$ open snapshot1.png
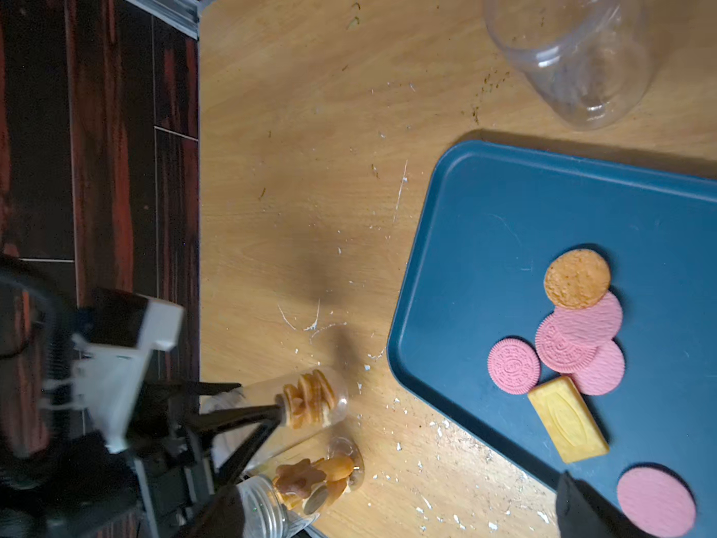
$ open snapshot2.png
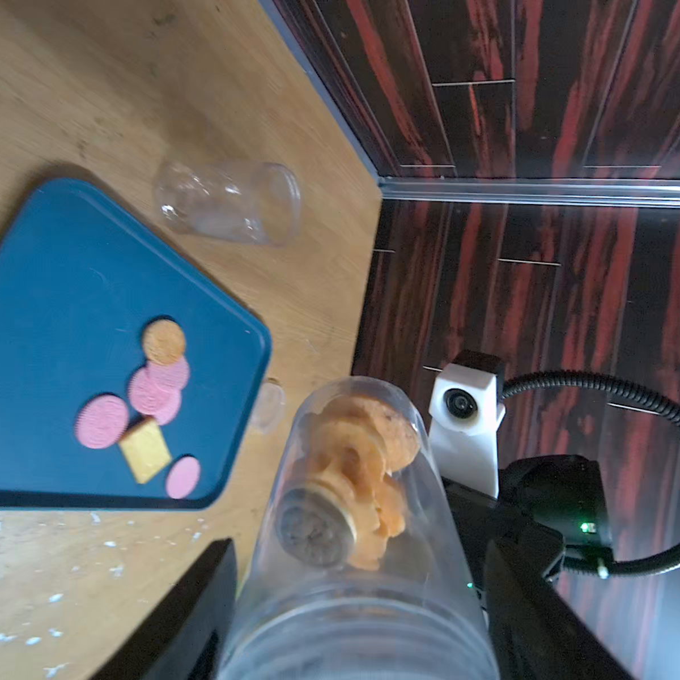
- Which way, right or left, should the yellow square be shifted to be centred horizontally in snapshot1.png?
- left
